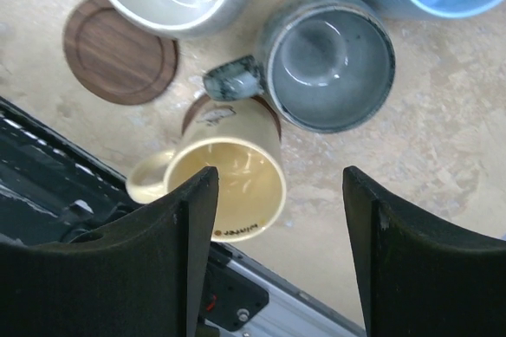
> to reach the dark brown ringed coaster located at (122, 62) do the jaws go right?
no
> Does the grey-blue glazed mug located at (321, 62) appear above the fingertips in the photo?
yes
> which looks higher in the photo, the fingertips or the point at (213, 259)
the fingertips
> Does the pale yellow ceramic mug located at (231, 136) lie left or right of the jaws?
left
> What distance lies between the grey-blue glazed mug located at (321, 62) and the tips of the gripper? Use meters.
approximately 0.16 m
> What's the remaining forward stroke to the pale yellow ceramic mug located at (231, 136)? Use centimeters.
approximately 5 cm
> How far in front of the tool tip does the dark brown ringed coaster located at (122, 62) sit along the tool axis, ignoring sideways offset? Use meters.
approximately 0.14 m
